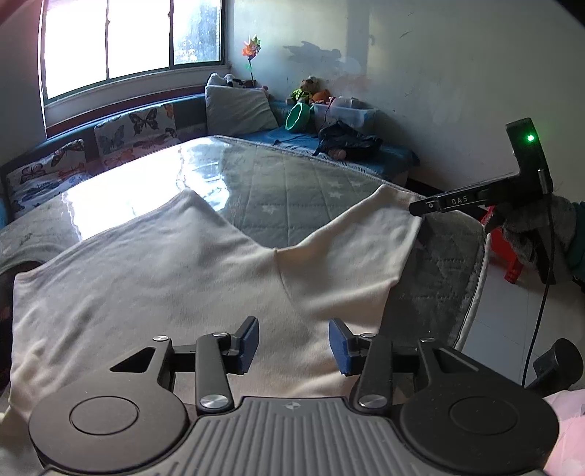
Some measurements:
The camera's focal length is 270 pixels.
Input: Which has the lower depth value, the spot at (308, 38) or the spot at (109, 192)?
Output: The spot at (109, 192).
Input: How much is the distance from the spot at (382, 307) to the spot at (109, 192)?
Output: Around 47 centimetres, point to point.
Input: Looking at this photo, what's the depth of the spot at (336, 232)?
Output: About 28 centimetres.
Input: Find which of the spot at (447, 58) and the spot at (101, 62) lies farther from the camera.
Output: The spot at (101, 62) lies farther out.
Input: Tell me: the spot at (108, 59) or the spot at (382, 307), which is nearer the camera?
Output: Should be the spot at (382, 307).
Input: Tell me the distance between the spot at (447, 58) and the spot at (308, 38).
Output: Estimated: 120 centimetres.
